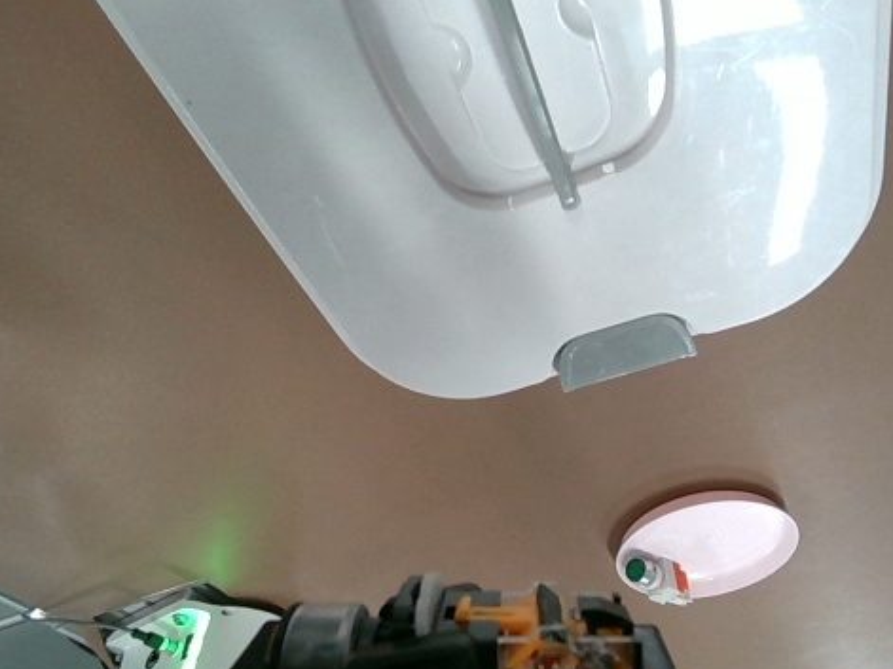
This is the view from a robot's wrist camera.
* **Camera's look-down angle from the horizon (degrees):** 48
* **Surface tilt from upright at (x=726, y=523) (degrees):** 85
